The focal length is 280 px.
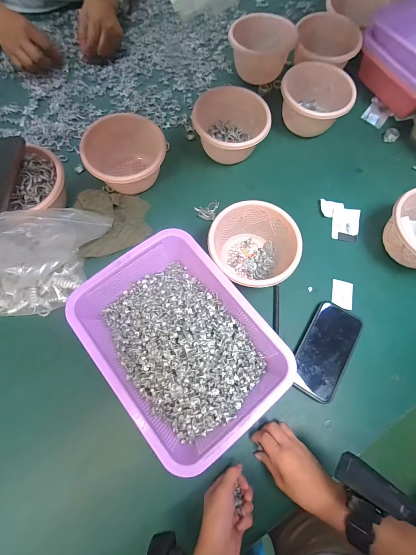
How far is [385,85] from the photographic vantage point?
2.076ft

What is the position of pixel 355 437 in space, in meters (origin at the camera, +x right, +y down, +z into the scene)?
(0.229, 0.248, 0.444)

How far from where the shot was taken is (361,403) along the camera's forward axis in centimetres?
46.1

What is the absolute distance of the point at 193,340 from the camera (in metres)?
0.406

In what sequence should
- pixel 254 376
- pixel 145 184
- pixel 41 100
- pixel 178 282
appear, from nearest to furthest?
pixel 254 376 → pixel 178 282 → pixel 145 184 → pixel 41 100

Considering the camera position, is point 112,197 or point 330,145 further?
point 330,145

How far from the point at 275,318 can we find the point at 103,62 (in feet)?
2.336

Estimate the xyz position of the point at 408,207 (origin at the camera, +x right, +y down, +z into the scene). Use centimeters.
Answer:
(36.6, -12.9, 51.5)

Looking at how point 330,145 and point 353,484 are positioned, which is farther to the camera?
point 330,145

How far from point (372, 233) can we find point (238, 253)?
266 millimetres

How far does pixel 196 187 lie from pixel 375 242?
0.371 metres

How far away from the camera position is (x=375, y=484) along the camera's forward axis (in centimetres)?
31.7

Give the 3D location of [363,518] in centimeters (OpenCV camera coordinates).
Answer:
(17.2, 26.8, 32.0)

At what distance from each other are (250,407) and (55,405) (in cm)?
31.5

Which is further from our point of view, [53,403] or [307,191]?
[307,191]

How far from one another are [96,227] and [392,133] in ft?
2.139

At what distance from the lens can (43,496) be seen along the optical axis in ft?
1.370

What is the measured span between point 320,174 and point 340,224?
0.125m

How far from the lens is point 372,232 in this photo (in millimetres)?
551

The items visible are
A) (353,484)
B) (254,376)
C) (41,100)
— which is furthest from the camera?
(41,100)

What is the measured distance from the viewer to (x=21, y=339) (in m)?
0.479

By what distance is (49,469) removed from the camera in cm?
43.1

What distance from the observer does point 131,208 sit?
55.3 centimetres
